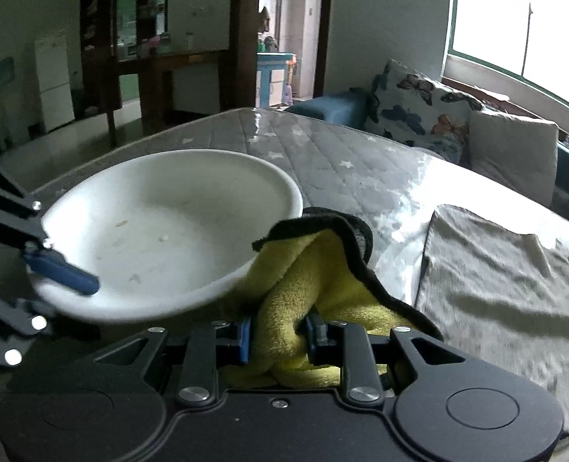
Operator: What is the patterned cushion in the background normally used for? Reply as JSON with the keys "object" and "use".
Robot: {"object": "patterned cushion", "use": "leaning or resting on while sitting"}
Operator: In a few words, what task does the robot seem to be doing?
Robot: Wiping a dish with a cloth
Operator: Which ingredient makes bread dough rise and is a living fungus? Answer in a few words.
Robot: Baker's yeast
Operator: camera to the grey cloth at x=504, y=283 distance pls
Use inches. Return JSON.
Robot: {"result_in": 8.9}
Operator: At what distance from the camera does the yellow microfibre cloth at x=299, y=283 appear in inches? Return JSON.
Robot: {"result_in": 4.8}
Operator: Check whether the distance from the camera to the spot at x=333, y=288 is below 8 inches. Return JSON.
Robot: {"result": true}
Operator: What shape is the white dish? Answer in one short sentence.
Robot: The white dish is round.
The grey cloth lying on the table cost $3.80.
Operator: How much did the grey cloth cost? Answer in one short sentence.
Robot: The grey cloth cost $3.80.
